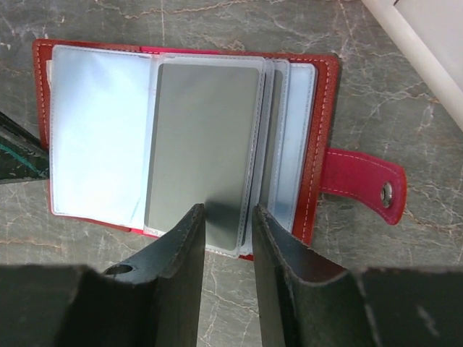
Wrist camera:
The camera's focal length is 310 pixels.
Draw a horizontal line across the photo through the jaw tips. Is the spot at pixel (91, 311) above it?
no
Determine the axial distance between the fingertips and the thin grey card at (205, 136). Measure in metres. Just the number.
0.027
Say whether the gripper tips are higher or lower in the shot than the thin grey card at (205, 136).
lower
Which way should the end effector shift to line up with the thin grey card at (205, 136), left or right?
left
